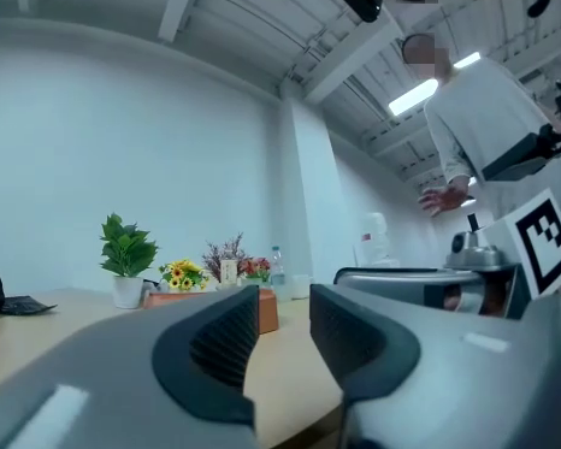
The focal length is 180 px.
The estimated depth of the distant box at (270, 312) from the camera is 0.4 m.
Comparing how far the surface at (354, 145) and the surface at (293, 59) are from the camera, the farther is the surface at (354, 145).
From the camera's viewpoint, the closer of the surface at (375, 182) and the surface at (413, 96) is the surface at (413, 96).
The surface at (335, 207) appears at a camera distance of 1.6 m.
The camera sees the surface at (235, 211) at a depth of 1.3 m.
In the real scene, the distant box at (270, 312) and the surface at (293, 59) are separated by 2.5 m, point to point.
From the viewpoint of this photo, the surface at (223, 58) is 1.4 m away.
